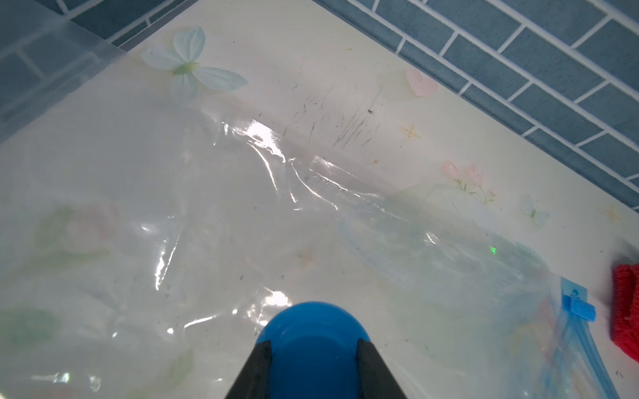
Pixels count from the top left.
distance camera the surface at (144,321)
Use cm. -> The surface at (144,321) sits about 18.1 centimeters away.
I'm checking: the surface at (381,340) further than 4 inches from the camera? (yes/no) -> Yes.
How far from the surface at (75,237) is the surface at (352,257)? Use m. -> Roughly 0.247 meters.
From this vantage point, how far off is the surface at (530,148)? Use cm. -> The camera is 36.4 centimeters from the surface at (530,148).
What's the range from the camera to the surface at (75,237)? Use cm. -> Around 19.1 centimeters.
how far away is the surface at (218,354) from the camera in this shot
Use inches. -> About 7.3 inches.
